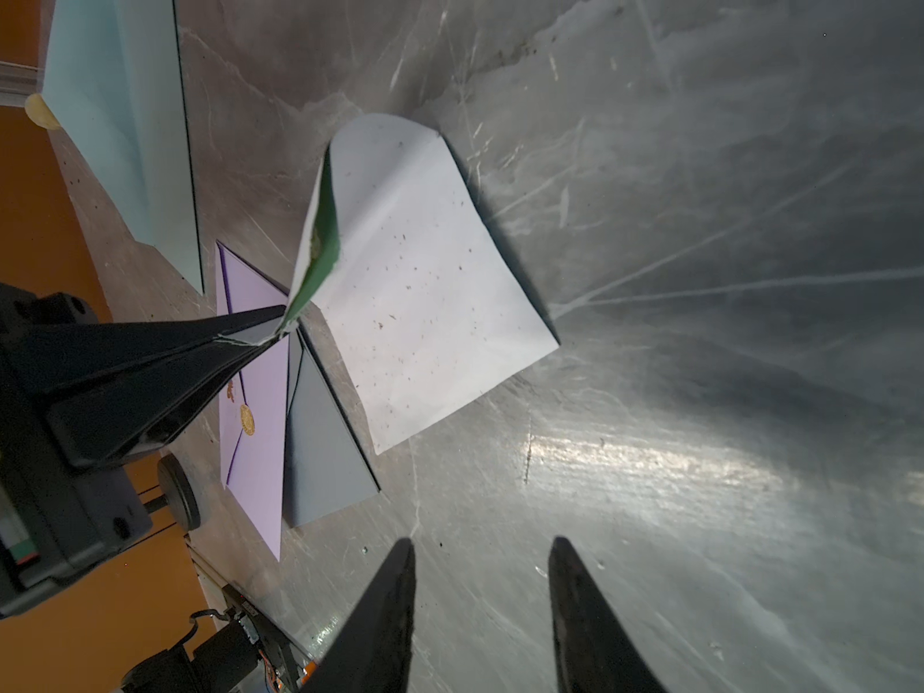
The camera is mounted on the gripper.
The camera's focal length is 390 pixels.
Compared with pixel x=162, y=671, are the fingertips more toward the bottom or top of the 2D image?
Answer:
top
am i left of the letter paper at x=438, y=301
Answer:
no
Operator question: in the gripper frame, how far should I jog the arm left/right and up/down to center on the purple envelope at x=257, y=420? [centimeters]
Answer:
17.4 to the left and 9.8 down
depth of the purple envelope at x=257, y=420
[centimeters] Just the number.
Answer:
29.8
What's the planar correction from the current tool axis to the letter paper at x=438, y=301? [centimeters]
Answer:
2.0 to the left and 2.7 up
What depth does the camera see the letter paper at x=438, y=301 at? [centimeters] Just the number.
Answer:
16.6
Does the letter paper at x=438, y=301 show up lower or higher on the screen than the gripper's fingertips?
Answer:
higher
